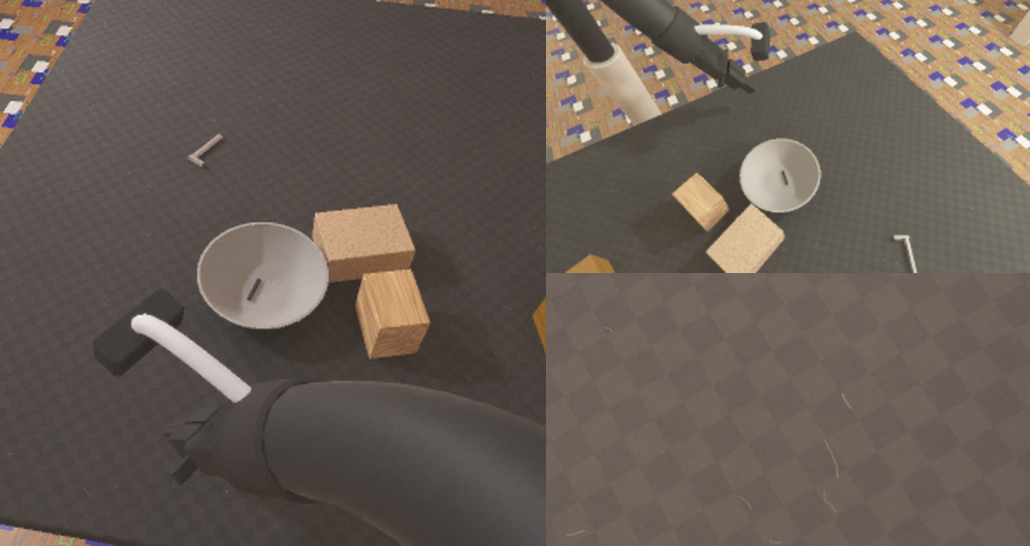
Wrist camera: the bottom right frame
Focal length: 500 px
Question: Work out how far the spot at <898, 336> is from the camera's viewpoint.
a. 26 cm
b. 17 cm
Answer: b.

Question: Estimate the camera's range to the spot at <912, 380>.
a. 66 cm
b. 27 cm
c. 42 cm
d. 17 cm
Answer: d.

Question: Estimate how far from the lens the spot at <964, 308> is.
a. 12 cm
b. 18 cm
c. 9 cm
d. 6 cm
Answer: b.

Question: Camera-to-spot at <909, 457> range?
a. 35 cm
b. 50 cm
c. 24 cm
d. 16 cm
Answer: d.

